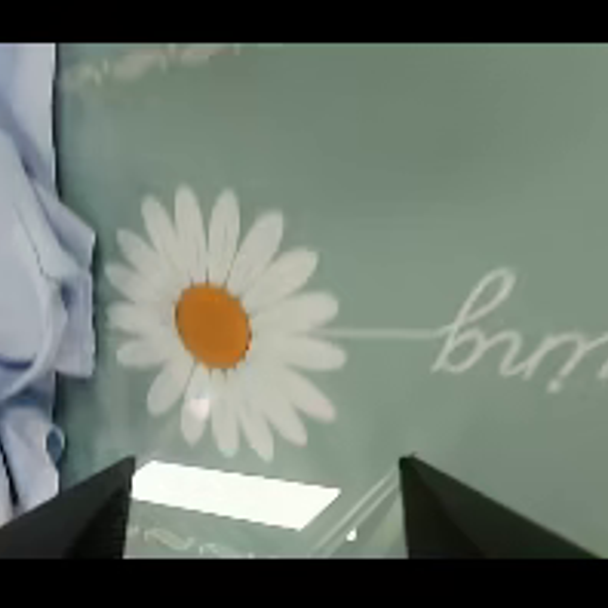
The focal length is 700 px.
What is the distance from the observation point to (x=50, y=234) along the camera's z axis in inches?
12.51

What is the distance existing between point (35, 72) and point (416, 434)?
0.23 meters

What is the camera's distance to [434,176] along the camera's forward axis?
0.24m

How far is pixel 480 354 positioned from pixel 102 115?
192 millimetres

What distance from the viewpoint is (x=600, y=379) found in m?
0.24

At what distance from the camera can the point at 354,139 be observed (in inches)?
10.07

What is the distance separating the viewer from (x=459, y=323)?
10.00 inches

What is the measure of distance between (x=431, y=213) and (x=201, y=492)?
183mm

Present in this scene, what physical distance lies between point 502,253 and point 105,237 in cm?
18.3

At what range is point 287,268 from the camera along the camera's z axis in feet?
0.93

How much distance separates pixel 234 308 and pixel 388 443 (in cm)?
8.6

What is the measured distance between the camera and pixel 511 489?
260 mm

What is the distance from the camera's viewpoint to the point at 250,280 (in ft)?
0.96

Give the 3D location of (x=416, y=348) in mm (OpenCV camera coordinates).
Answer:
(42, 17, 265)

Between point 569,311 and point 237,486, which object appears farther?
point 237,486

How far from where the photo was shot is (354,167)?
25.8 centimetres

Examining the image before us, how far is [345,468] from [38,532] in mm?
175

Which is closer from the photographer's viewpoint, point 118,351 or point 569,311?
point 569,311

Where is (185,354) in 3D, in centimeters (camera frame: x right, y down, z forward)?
(-5.5, 2.4, 32.3)

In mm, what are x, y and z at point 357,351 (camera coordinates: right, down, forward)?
(21, 19, 277)
